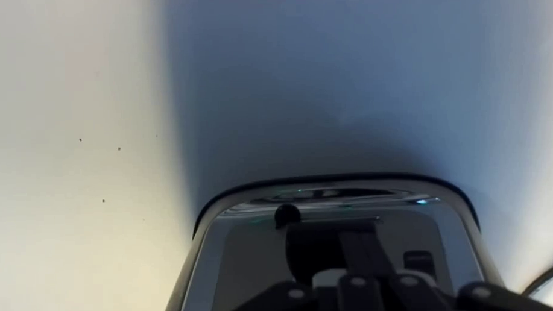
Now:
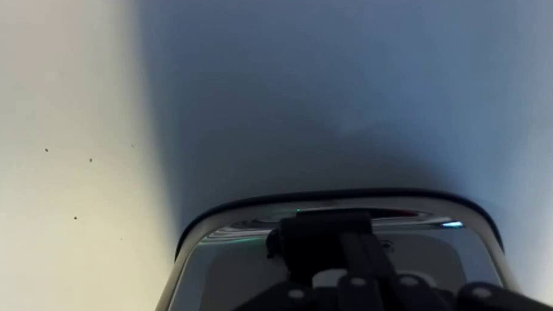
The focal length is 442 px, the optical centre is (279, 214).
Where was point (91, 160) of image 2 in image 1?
[119, 148]
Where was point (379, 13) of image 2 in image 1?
[372, 21]
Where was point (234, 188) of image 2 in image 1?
[245, 173]
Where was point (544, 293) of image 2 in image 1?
[516, 268]
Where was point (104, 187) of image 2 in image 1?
[130, 172]
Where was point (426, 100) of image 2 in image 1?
[412, 96]
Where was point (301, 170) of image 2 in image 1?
[304, 157]
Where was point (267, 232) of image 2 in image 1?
[275, 208]
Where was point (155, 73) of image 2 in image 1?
[178, 72]
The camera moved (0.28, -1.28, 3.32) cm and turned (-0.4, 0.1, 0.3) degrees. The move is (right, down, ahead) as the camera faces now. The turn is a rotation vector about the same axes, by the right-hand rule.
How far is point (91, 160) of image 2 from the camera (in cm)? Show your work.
Same point in image 1: (119, 148)
Lens distortion: small
Corrected for the turn = (119, 148) rotated by (0.4, -0.1, -0.3) degrees = (118, 146)
Disparity in x = 118 - 91 = 27 px
Pixels from centre = 118 - 279 = -161 px
Depth = (focal length · move right - pixels from centre · move ahead) / disparity = (442 · 0.28 - (-161) · 3.32) / 27 = (123.76 - (-534.52)) / 27 = 658.28 / 27 = 24.4 cm
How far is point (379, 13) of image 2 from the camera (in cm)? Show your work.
Same point in image 1: (372, 21)
Lens distortion: small
Corrected for the turn = (372, 21) rotated by (0.4, -0.1, -0.3) degrees = (370, 17)
Disparity in x = 370 - 379 = -9 px, too small to triangulate
Depth by eye ≈ 19.6 cm
